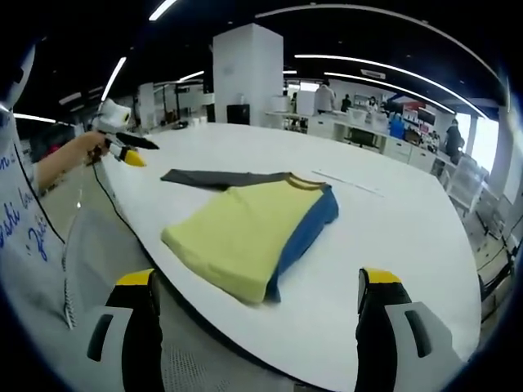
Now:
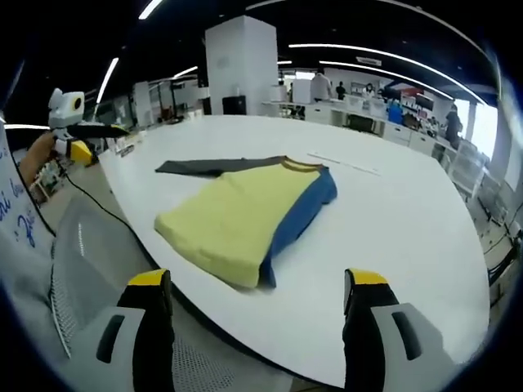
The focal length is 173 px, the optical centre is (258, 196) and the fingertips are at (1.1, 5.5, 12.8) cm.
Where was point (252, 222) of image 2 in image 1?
[259, 239]
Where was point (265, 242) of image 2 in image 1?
[272, 259]
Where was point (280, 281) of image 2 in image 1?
[285, 296]
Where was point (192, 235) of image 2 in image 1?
[201, 250]
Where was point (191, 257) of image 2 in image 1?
[200, 272]
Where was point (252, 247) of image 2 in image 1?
[260, 264]
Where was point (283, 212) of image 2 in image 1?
[289, 231]
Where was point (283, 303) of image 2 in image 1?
[289, 317]
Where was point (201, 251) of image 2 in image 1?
[210, 266]
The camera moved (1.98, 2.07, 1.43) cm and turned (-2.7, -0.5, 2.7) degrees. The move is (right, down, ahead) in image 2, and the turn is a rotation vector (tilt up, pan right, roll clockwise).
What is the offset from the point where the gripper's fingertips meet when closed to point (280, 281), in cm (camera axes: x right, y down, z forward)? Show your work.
Match in image 1: (285, 296)
Lens distortion: too large to triangulate
Depth ≈ 22.9 cm
Right of the camera ≈ 3.3 cm
Down from the camera ≈ 12.4 cm
From the fingertips = (right, down, depth) − fingertips = (3.3, 12.4, 22.9) − (1.1, 5.5, 12.8) = (2.2, 6.9, 10.1) cm
Between the fingers? no
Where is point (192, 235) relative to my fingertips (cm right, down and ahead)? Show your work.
Match in image 1: (201, 250)
Lens distortion: small
Without the rotation = (201, 250) rotated by (2.7, 0.5, -2.7) degrees = (206, 244)
Disparity in x = 206 − 192 = 14 px
Pixels from centre = 206 − 258 = -52 px
Depth = (focal length × move right − pixels from centre × move ahead) / disparity = (173 × 1.98 − (-52) × 1.43) / 14 = (342.54 − (-74.36)) / 14 = 416.9 / 14 = 29.8 cm
Right of the camera ≈ -12.1 cm
Down from the camera ≈ 7.2 cm
From the fingertips = (right, down, depth) − fingertips = (-12.1, 7.2, 29.8) − (1.1, 5.5, 12.8) = (-13.2, 1.7, 17.0) cm
Between the fingers? no
